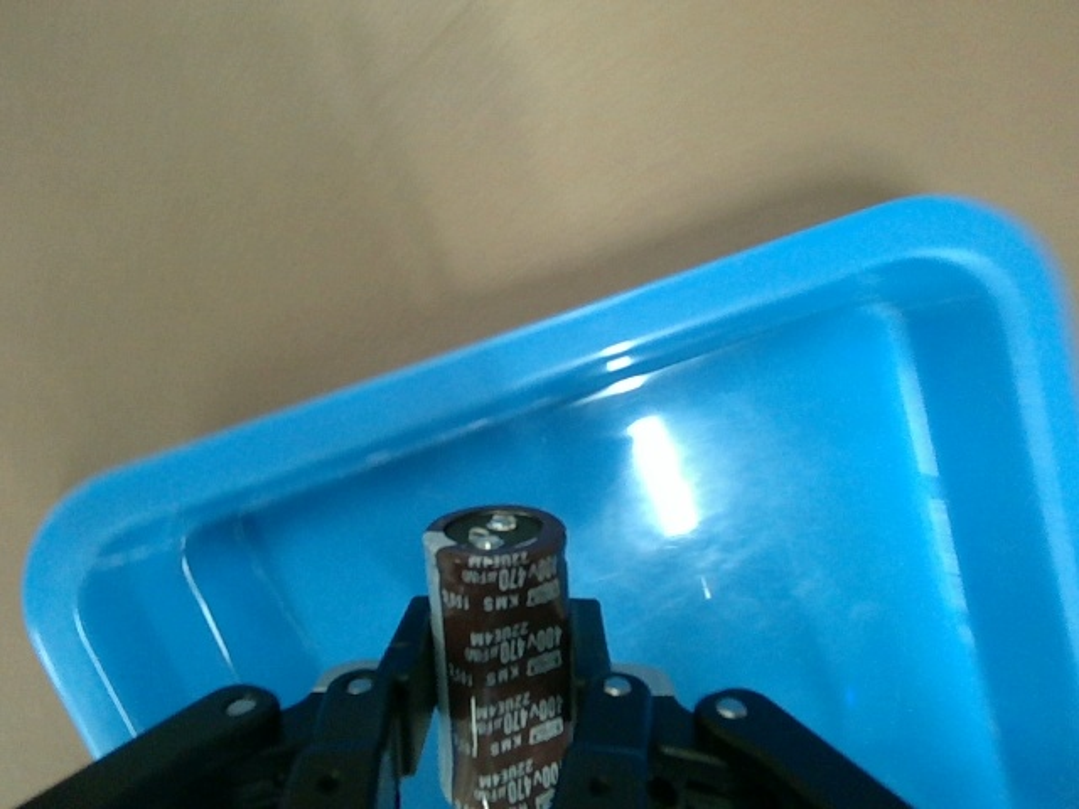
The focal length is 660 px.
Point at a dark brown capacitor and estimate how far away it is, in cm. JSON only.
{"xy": [493, 641], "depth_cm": 12.4}
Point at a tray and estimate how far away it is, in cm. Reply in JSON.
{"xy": [508, 337], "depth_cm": 14.9}
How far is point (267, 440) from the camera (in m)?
0.151
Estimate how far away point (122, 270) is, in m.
0.172
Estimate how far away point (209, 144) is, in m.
0.168
